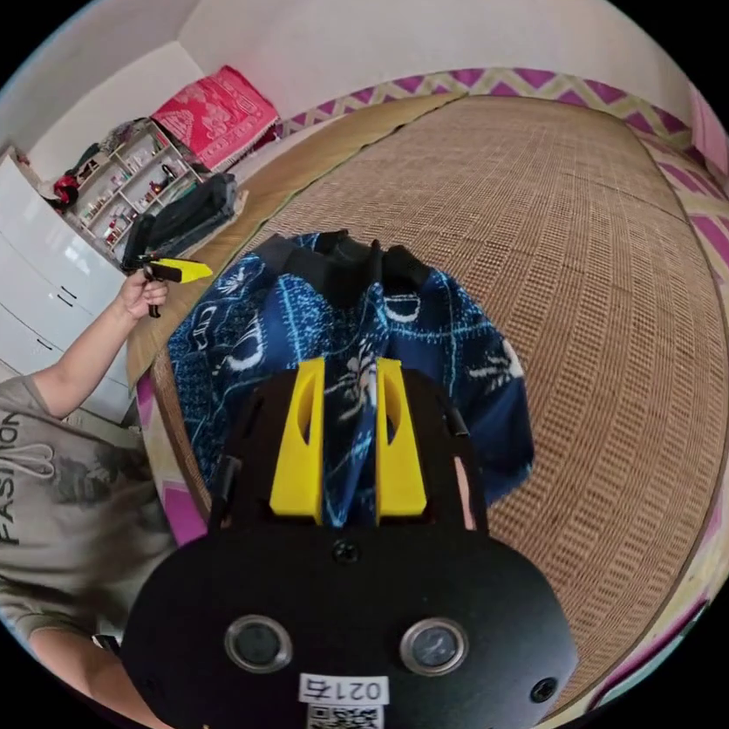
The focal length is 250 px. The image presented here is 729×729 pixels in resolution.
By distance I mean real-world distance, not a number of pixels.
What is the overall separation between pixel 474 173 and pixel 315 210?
1.118 feet

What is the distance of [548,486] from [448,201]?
398mm

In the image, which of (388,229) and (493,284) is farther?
(388,229)

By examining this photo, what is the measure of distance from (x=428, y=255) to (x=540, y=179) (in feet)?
0.955

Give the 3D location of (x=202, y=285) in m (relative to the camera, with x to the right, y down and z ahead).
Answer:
(-0.396, -0.194, 0.508)

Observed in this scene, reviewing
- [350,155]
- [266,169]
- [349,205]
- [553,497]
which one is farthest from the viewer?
[266,169]

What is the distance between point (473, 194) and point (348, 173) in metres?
0.378

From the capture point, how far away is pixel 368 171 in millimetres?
498

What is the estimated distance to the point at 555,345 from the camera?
187 millimetres

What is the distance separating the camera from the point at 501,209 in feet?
0.941

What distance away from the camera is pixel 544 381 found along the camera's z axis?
0.588 ft

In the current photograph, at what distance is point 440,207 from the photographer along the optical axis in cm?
33.1

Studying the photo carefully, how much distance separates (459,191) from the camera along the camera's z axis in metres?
0.337

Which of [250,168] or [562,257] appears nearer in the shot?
[562,257]

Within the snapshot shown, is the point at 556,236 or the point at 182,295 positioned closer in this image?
the point at 556,236

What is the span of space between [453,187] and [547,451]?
1.375 feet

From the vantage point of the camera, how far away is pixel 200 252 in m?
0.655

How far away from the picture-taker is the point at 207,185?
23.38 inches

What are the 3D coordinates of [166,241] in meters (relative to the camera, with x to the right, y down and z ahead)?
(-0.701, -0.437, 0.640)

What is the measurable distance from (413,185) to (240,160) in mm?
2431

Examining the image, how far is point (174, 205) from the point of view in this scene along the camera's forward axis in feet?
2.034

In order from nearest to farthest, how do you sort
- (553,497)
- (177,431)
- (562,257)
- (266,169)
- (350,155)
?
1. (553,497)
2. (562,257)
3. (177,431)
4. (350,155)
5. (266,169)

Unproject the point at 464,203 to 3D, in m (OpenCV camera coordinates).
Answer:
(0.158, -0.248, 0.318)
